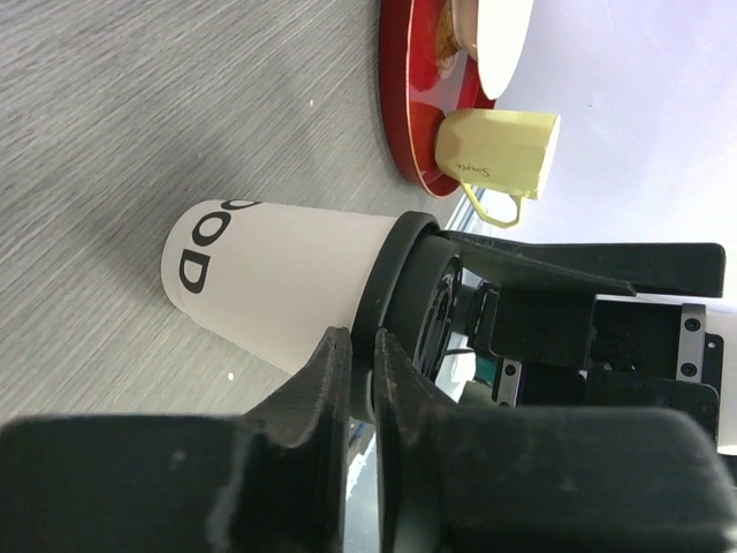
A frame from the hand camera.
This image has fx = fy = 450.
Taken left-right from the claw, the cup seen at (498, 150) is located 12.8 centimetres to the right.
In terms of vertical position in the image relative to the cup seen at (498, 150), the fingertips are further down.
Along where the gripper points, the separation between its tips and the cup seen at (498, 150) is 28.5 centimetres.
